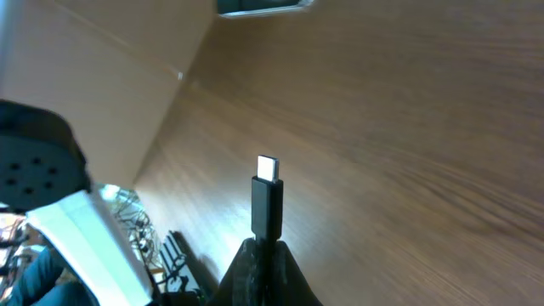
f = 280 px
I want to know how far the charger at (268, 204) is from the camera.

86 mm.

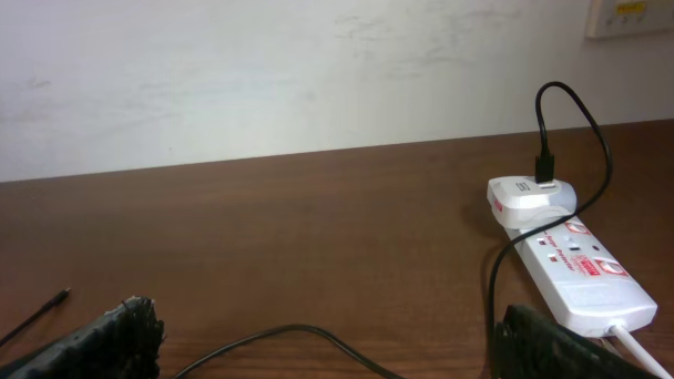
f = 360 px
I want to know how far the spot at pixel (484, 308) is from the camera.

300 mm.

